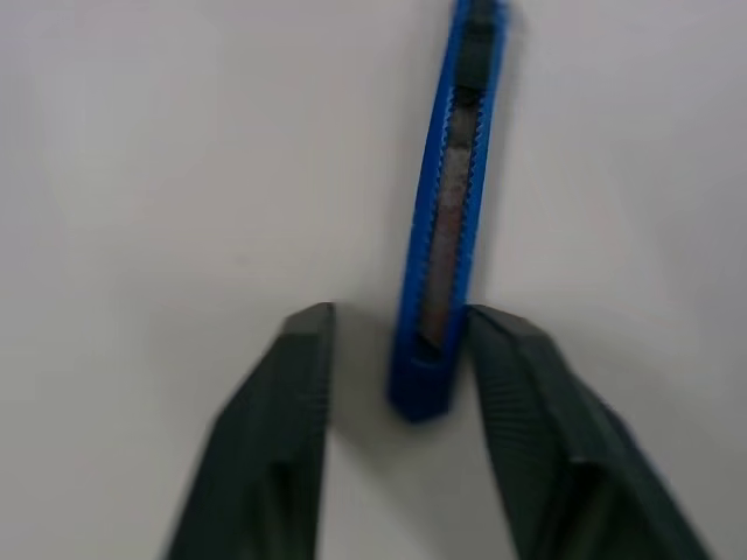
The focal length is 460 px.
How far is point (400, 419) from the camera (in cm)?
9.5
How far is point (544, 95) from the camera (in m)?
0.110
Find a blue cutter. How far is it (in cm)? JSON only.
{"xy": [455, 158], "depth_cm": 10.3}
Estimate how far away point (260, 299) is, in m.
0.103
